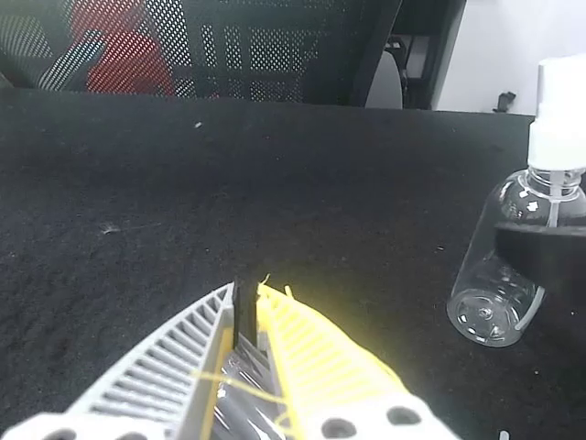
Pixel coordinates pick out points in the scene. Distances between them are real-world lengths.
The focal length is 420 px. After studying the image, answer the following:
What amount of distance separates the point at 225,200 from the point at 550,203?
219mm

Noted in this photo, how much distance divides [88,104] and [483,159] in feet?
1.303

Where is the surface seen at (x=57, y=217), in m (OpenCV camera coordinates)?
(-0.171, 0.003, 0.315)

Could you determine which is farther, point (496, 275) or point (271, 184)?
point (271, 184)

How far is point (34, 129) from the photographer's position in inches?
16.16

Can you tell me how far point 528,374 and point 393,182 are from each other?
0.169 metres

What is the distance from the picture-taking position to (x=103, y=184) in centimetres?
34.4

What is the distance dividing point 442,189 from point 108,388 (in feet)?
0.998

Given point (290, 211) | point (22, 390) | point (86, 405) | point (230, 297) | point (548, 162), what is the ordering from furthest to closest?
1. point (290, 211)
2. point (22, 390)
3. point (548, 162)
4. point (230, 297)
5. point (86, 405)

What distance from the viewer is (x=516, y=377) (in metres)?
0.215

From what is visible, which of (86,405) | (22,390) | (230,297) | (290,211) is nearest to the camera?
(86,405)

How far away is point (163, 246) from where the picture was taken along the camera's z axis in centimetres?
29.1

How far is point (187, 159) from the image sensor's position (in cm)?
36.8

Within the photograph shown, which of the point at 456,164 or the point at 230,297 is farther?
the point at 456,164

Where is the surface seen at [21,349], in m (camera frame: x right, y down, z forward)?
(-0.147, 0.076, 0.234)

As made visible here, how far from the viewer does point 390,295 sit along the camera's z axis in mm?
255

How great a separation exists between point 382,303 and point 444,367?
0.048m

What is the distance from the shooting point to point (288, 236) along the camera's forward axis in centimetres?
29.4

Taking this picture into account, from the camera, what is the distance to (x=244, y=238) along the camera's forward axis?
294mm

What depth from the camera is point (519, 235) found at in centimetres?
16.6

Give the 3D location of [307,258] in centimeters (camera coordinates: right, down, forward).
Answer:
(1.6, 2.9, 27.9)

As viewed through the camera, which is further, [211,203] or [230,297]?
[211,203]
